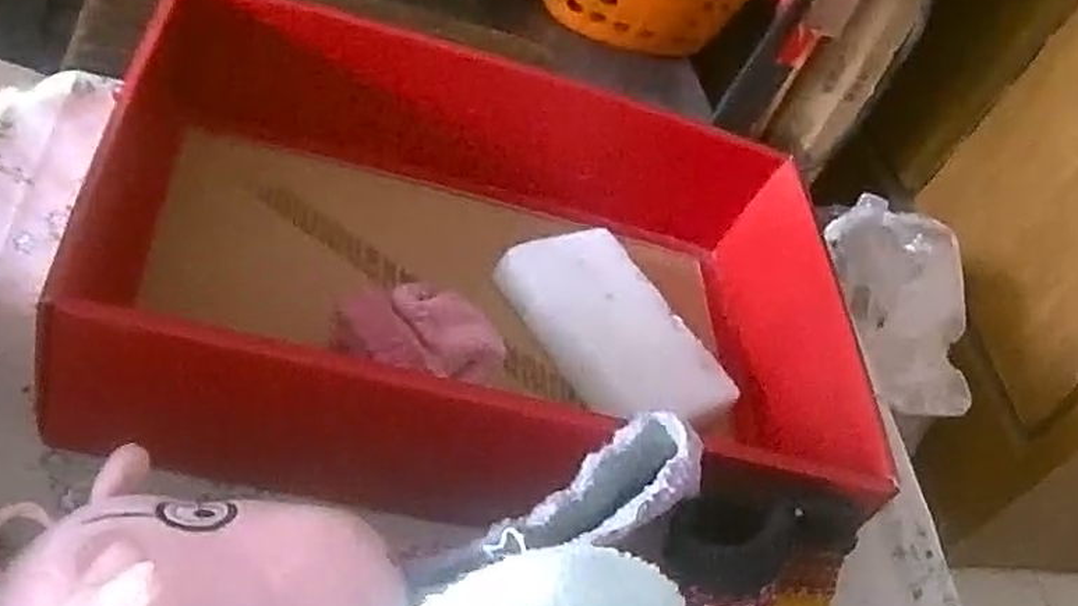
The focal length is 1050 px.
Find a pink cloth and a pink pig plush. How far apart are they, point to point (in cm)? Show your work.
Pink cloth: at (424, 330), depth ≈ 33.1 cm
Pink pig plush: at (187, 585), depth ≈ 22.5 cm
Offset in the image plane ≈ 8.1 cm
Depth offset = 33.1 - 22.5 = 10.6 cm
Straight-line distance = √(offset in the image plane² + depth offset²) = √(8.1² + 10.6²) = 13.3 cm
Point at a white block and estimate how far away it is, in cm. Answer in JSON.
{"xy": [619, 328], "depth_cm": 41.1}
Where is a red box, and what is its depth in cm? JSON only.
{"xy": [299, 390], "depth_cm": 28.8}
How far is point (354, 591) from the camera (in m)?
0.246
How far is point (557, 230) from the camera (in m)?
0.462
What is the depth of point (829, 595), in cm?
33.3
